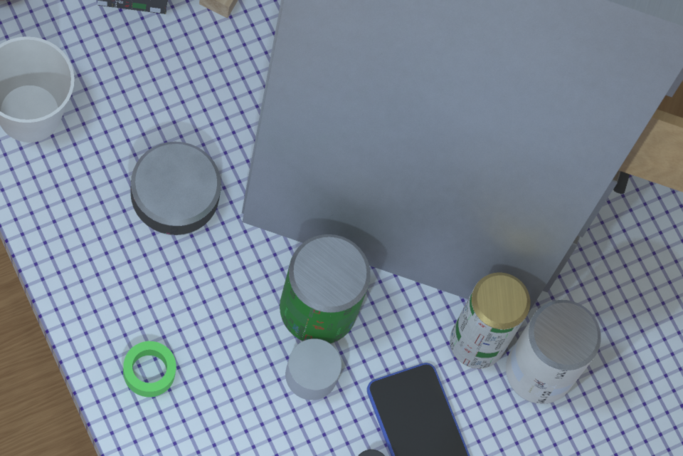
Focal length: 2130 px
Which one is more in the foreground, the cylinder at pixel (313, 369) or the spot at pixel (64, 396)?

Pretty sure it's the cylinder at pixel (313, 369).

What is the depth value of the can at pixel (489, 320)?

That's 1.89 m.

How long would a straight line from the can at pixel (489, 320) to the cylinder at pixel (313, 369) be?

They're about 0.18 m apart.

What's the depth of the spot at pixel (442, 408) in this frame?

About 1.98 m from the camera.

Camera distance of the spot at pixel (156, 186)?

Close to 2.00 m.

